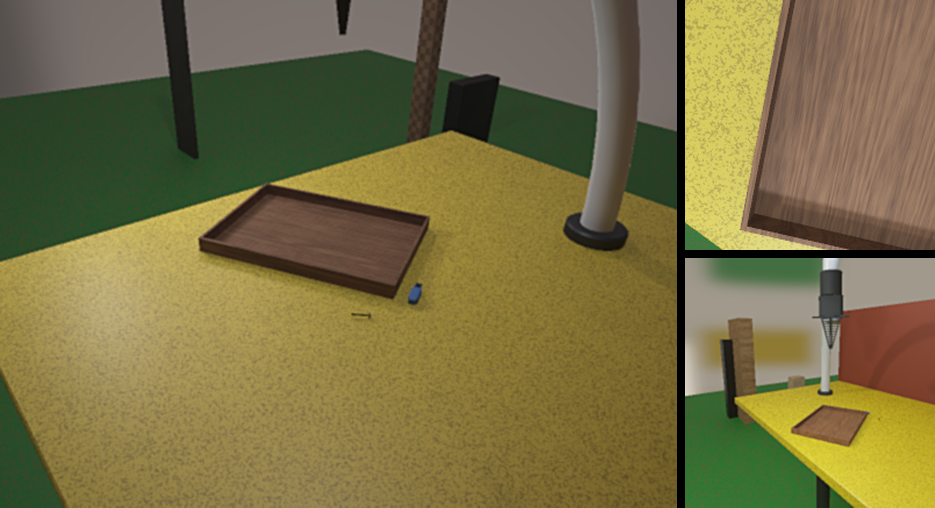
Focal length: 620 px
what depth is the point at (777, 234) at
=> 15.9 inches.
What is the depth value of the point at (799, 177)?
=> 16.0 inches.
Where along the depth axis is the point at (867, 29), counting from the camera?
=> 14.5 inches.
